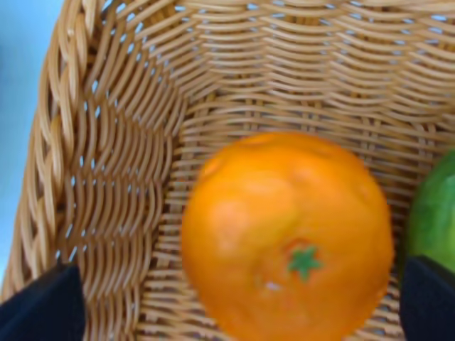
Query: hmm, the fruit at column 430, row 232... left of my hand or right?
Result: My answer: right.
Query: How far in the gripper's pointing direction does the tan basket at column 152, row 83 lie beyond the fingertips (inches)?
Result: That'd be 2.9 inches.
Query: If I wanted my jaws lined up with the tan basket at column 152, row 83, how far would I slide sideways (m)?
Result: Roughly 0.034 metres left.
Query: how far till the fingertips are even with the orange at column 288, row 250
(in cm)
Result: Around 1.4 centimetres forward.
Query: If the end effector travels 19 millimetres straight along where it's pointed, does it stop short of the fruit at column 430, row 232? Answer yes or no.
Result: yes
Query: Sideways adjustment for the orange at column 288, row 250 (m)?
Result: My estimate is 0.014 metres right.
